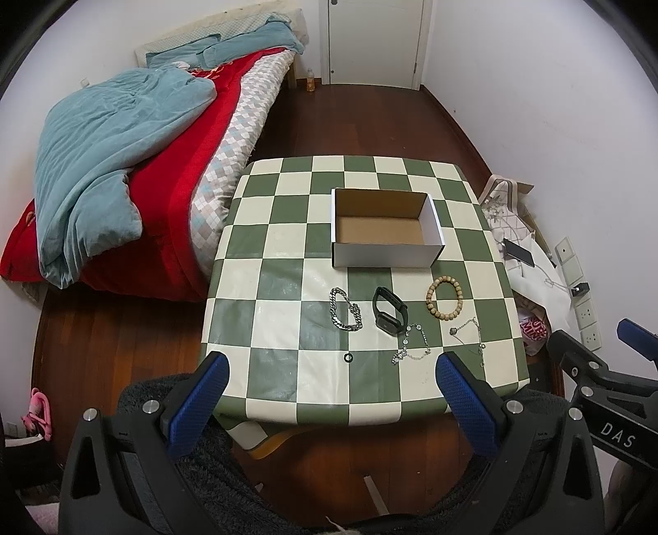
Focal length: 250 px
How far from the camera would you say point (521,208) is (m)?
0.826 metres
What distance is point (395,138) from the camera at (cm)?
135.2 centimetres
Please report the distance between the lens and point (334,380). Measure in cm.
34.2 centimetres
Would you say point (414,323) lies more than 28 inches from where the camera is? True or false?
false
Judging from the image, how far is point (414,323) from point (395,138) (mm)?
1379 millimetres
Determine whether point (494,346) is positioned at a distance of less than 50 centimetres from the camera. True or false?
true
